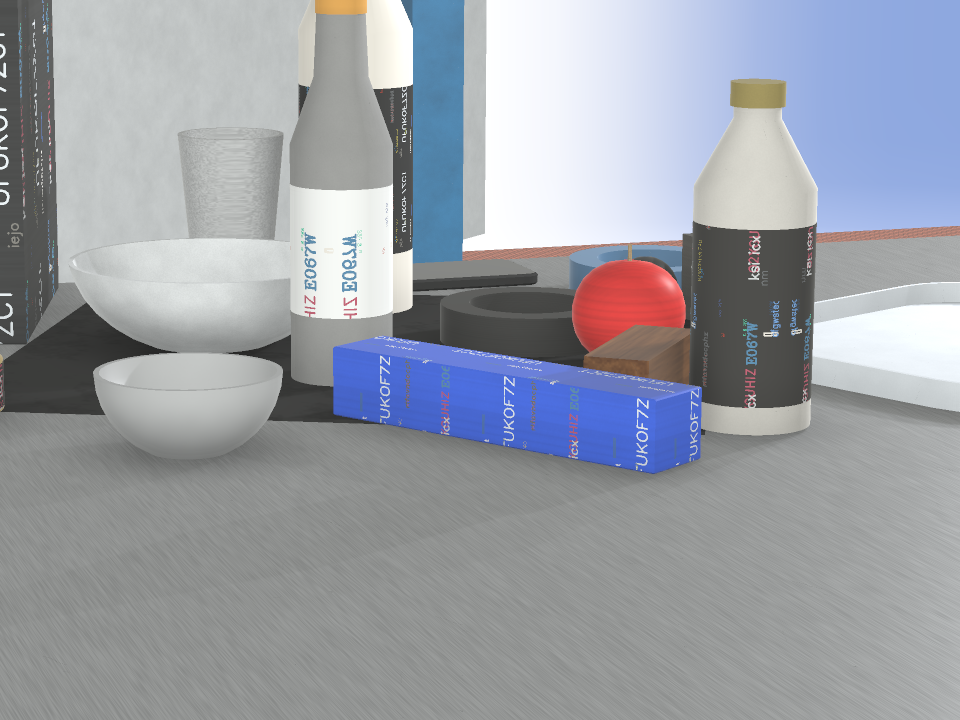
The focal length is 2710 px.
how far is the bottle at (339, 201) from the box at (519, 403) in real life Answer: 0.7ft
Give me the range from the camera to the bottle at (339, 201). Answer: 5.1ft
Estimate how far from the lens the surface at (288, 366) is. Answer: 5.4ft
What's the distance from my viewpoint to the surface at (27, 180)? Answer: 5.6ft
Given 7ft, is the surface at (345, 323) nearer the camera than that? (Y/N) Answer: Y
